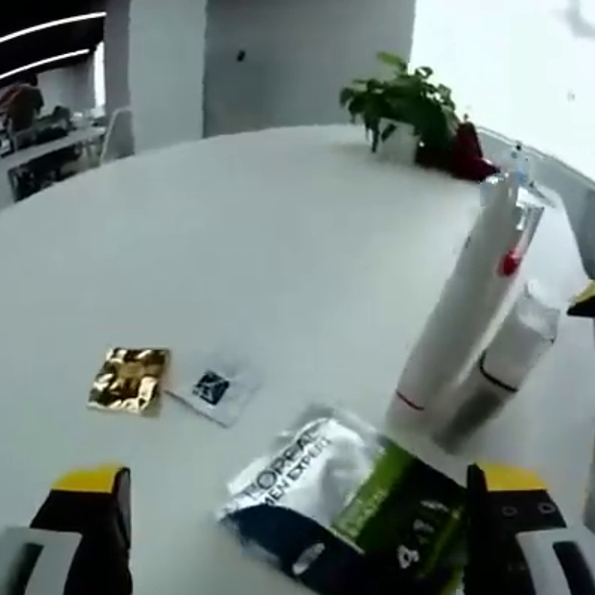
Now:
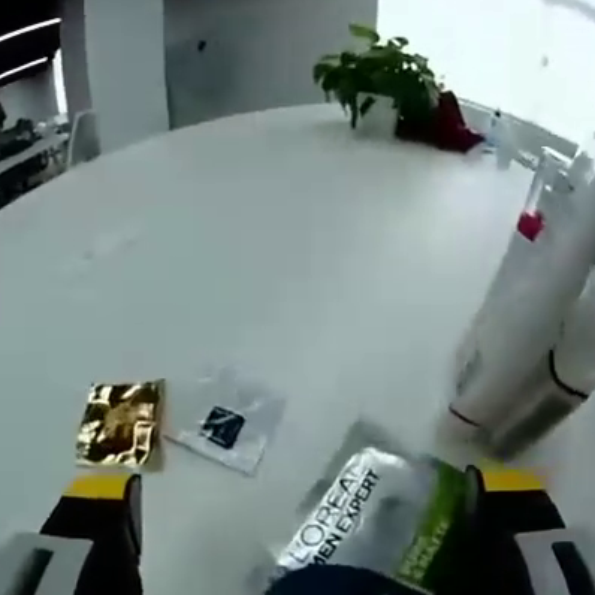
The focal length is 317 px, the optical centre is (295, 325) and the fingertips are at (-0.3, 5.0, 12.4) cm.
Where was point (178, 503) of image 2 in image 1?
[167, 442]
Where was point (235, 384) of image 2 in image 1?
[226, 356]
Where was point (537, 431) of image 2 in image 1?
[476, 420]
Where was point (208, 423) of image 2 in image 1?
[200, 384]
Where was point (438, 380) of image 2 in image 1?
[396, 371]
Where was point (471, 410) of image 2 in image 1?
[414, 395]
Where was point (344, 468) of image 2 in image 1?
[302, 430]
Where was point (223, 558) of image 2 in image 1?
[193, 488]
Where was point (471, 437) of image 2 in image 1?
[417, 420]
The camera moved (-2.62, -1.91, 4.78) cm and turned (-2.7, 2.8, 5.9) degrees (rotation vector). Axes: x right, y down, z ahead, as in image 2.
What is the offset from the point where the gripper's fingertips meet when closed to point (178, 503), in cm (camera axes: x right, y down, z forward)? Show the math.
Match in image 1: (167, 442)
Lens distortion: too large to triangulate
Depth ≈ 15.0 cm
Right of the camera ≈ -6.6 cm
Down from the camera ≈ 10.0 cm
Offset = (right, down, depth) − fingertips = (-6.6, 10.0, 15.0) − (-0.3, 5.0, 12.4) = (-6.3, 5.0, 2.6) cm
Between the fingers? no
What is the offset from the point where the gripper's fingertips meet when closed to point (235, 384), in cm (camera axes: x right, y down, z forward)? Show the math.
Match in image 1: (226, 356)
Lens distortion: small
Corrected for the turn = (226, 356) rotated by (2.7, -2.8, -5.9) degrees = (213, 349)
Parallax in y = 349 − 384 = -35 px
Pixels from centre = 349 − 325 = 24 px
Depth = (focal length × move down − pixels from centre × move ahead) / parallax = (317 × (-1.91) − 24 × 4.78) / (-35) = (-605.47 − 114.72) / (-35) = -720.19 / (-35) = 20.6 cm
Right of the camera = (x − centre x) × depth / focal length = (235 − 295) × 20.6 / 317 = -3.9 cm
Down from the camera = (y − centre y) × depth / focal length = (384 − 325) × 20.6 / 317 = 3.8 cm
Offset = (right, down, depth) − fingertips = (-3.9, 3.8, 20.6) − (-0.3, 5.0, 12.4) = (-3.6, -1.2, 8.2) cm
Between the fingers? no
